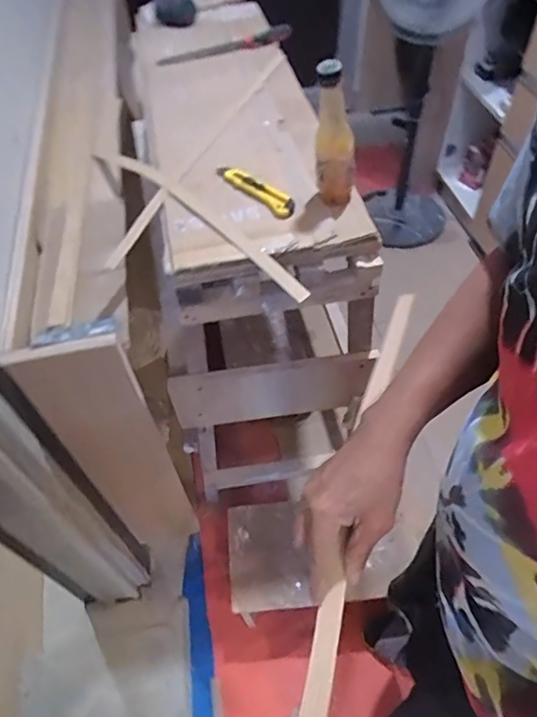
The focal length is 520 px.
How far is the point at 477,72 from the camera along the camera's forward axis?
6.019 ft

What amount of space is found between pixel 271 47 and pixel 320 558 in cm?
107.5

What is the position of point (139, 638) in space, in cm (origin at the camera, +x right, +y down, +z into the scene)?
(-30.6, 66.4, 122.3)

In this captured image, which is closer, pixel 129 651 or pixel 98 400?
pixel 98 400

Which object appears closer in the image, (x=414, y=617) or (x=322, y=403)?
(x=414, y=617)

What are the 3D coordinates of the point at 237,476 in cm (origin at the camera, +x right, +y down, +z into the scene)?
(-7.9, 29.8, 130.6)

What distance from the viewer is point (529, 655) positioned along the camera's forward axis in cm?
36.3

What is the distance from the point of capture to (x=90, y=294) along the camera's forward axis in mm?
879

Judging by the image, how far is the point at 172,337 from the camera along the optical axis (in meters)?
1.05

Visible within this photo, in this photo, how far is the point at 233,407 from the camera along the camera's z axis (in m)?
1.01

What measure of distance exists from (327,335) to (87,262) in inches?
43.59

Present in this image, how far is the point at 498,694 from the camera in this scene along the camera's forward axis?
1.339ft

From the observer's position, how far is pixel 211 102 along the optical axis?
997mm

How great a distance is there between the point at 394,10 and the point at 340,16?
42.44 inches

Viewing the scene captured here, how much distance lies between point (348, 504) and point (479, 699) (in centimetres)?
19.1

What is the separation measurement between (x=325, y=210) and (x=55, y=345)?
1.435 ft

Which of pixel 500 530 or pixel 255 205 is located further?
pixel 255 205

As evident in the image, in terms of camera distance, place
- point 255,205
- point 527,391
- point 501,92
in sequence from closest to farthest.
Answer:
point 527,391
point 255,205
point 501,92

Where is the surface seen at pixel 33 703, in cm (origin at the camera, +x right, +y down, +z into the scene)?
(-55.5, 81.6, 122.0)

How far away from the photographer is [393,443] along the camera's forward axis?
443 mm

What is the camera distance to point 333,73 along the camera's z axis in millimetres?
636

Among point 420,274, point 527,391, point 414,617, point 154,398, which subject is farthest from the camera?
point 420,274

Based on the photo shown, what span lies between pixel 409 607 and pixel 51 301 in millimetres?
825
